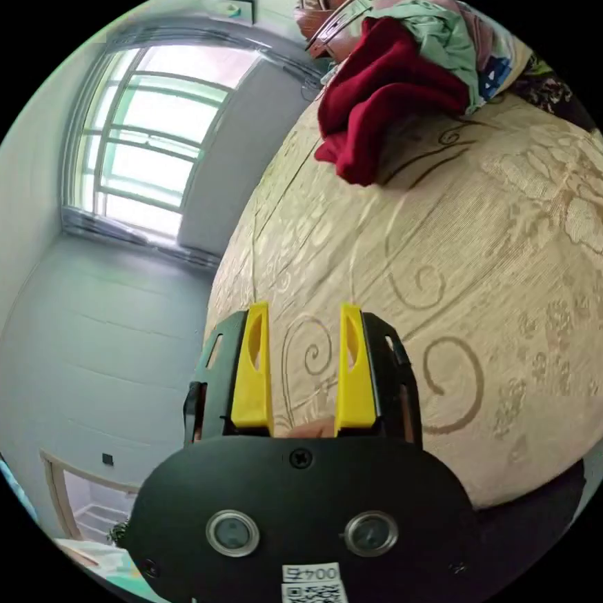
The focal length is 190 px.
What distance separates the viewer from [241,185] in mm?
1785

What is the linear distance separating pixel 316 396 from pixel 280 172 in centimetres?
96.6

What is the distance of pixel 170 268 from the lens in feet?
7.427

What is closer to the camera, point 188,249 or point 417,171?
point 417,171

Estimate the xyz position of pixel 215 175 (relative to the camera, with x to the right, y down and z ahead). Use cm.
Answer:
(-89.7, -132.1, 166.7)

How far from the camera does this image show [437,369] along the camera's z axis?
0.450 feet

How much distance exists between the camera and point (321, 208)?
39.7 cm

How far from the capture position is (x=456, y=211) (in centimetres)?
15.3

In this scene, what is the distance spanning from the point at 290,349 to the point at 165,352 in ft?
6.419

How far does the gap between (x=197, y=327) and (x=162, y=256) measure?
114.2 centimetres

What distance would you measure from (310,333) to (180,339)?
2.068m

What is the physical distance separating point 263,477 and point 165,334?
2283 mm

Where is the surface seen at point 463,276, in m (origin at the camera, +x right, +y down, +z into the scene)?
(0.148, -0.025, 0.138)

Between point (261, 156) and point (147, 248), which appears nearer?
point (261, 156)

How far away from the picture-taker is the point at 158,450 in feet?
3.476

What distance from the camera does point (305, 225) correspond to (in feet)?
1.445

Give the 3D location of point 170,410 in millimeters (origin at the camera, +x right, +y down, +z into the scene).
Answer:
(-1219, 982, 1354)

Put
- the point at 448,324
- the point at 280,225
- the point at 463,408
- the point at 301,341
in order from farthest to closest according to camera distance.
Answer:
the point at 280,225 → the point at 301,341 → the point at 448,324 → the point at 463,408

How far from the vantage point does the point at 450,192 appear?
0.528 ft

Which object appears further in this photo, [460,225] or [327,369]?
[327,369]

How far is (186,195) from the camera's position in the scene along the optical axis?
1815 millimetres

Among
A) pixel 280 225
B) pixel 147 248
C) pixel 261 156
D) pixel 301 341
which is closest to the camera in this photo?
pixel 301 341

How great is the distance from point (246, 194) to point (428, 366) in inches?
87.13
